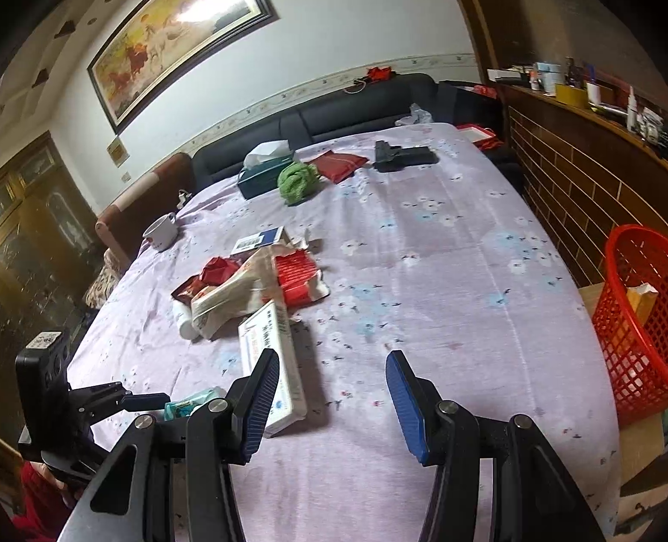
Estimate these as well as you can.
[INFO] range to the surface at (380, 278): 26.4 cm
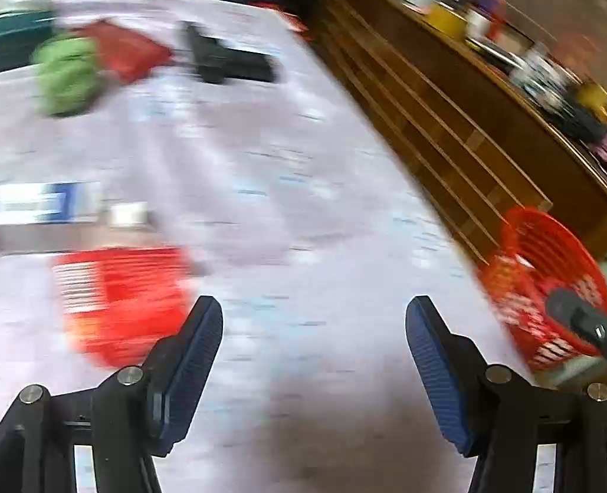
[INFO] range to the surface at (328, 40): 106.7 cm
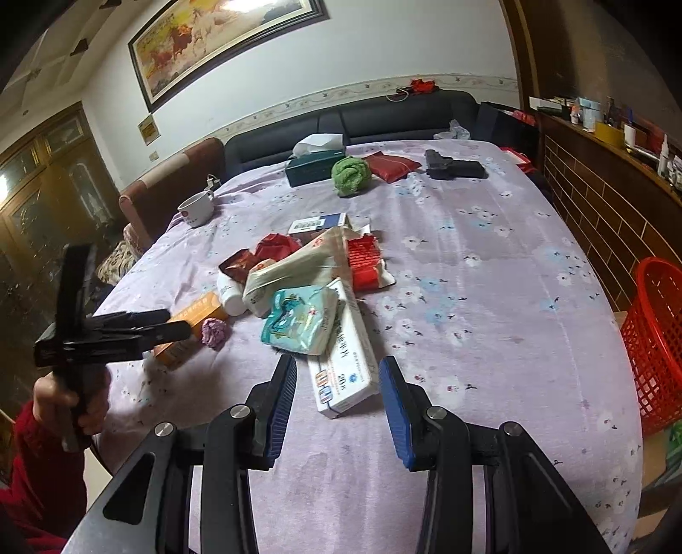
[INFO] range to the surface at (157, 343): 19.0 cm
